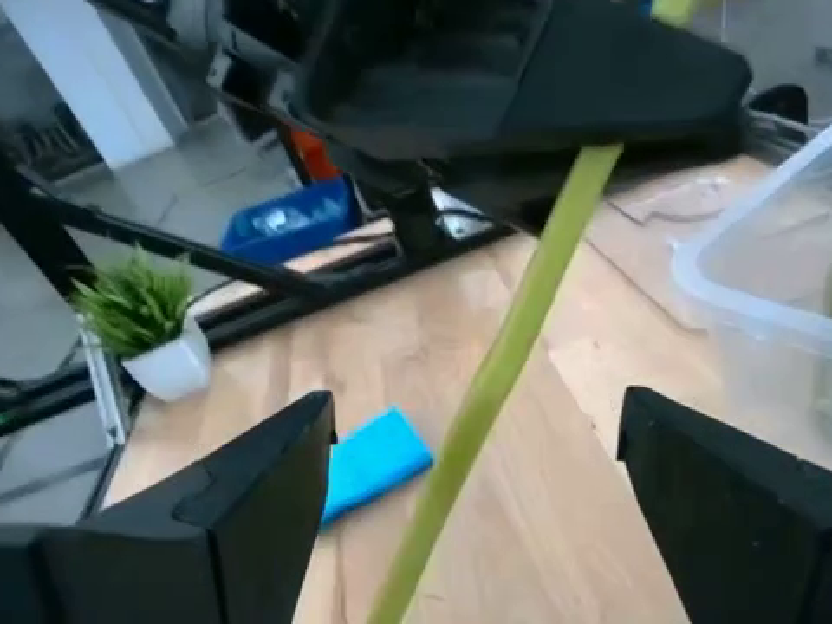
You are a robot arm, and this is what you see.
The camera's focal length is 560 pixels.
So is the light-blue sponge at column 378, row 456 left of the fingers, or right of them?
Left.
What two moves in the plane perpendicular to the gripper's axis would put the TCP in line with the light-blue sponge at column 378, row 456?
Left by 4.1 cm, then down by 18.6 cm.
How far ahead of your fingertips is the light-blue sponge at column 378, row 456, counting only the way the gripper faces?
25.3 cm.
